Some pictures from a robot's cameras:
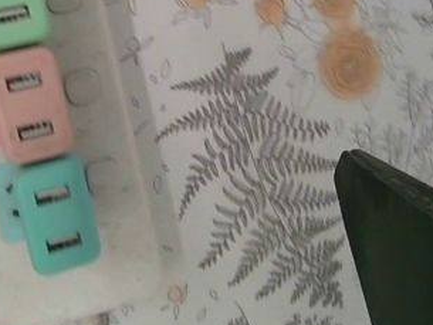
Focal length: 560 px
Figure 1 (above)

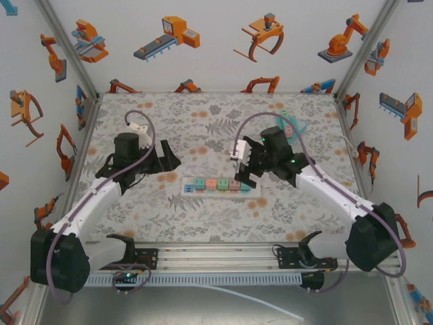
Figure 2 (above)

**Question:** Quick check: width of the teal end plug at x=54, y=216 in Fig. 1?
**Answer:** 2.5 cm.

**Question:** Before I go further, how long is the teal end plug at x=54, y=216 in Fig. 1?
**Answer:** 4.0 cm.

